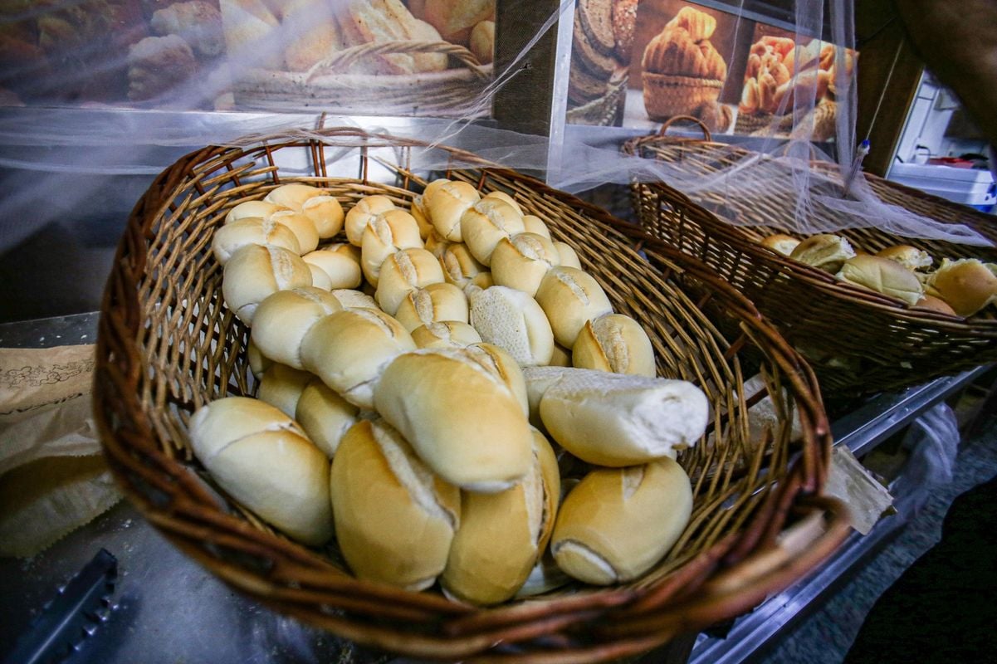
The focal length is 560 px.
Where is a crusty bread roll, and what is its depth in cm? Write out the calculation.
Location: (618, 415)
Edge pixels: (527, 395), (705, 427)
Size in the image = √((705 - 527)² + (427 - 395)²) = 181 px
Physical size ≈ 12.0 cm
Distance = focal length · physical size / size in the image = 560 · 12.0 / 181 = 37.1 cm
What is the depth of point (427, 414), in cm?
33.3
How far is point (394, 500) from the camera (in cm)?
32.8
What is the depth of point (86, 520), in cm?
42.2
